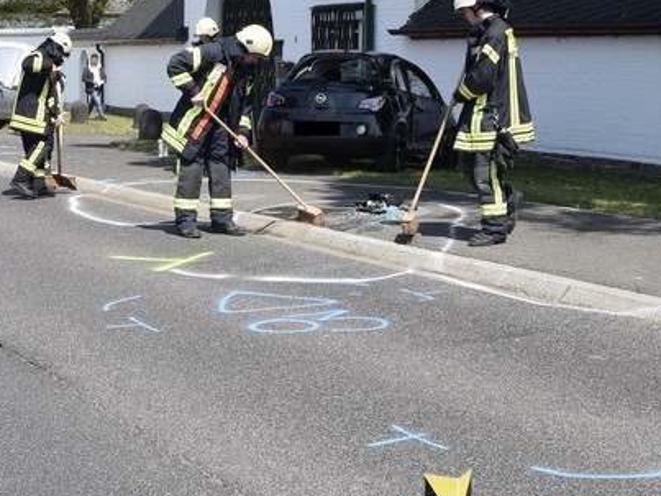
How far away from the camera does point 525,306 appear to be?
935 centimetres

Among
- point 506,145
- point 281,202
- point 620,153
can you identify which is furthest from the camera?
point 620,153

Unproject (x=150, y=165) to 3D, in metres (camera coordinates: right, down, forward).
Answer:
(-2.43, -1.12, 19.21)

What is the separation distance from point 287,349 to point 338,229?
4.65 m

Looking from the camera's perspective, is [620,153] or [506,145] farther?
[620,153]

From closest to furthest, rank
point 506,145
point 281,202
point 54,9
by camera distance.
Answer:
point 506,145
point 281,202
point 54,9

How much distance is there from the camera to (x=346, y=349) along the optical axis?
789cm

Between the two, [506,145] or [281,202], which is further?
[281,202]

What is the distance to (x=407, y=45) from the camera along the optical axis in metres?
24.7

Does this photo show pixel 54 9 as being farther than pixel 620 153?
Yes

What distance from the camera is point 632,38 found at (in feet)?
61.8

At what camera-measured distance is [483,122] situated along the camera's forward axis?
11.2 meters

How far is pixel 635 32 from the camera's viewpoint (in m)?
18.6

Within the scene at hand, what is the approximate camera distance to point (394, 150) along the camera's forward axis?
17865 mm

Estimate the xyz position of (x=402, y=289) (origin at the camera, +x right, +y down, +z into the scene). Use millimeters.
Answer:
(490, 286, 9909)

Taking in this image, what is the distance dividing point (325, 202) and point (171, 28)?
2124cm

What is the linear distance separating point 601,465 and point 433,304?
3676 mm

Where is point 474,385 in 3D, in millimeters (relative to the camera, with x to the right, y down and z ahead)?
(697, 666, 7056)

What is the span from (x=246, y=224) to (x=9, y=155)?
10.3 metres

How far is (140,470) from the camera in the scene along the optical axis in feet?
18.2

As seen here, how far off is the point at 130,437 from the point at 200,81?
661 centimetres

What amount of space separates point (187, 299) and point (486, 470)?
13.3 ft

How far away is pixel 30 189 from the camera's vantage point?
15.7 metres
